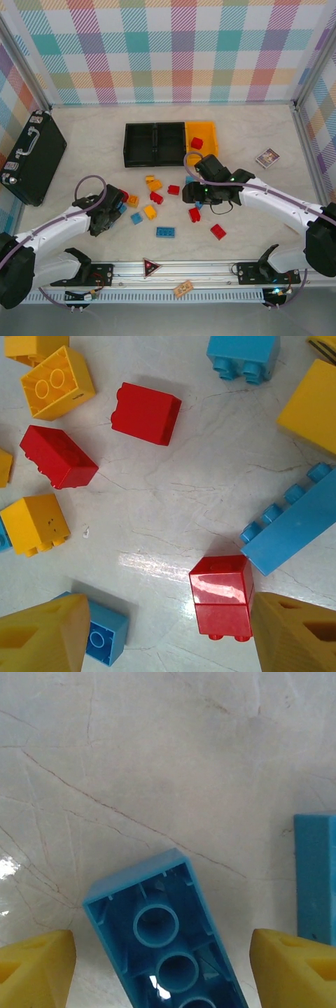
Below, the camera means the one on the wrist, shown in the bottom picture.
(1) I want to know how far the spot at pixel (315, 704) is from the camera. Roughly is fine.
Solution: The spot at pixel (315, 704) lies at roughly 10 centimeters from the camera.
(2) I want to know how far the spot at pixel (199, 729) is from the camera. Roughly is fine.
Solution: The spot at pixel (199, 729) lies at roughly 10 centimeters from the camera.
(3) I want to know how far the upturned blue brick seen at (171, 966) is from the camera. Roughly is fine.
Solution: The upturned blue brick seen at (171, 966) lies at roughly 9 centimeters from the camera.
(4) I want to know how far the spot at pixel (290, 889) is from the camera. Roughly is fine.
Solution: The spot at pixel (290, 889) lies at roughly 11 centimeters from the camera.
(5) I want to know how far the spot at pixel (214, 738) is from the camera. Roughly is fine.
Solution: The spot at pixel (214, 738) lies at roughly 10 centimeters from the camera.
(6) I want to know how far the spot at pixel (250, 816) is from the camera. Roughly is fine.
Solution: The spot at pixel (250, 816) lies at roughly 10 centimeters from the camera.
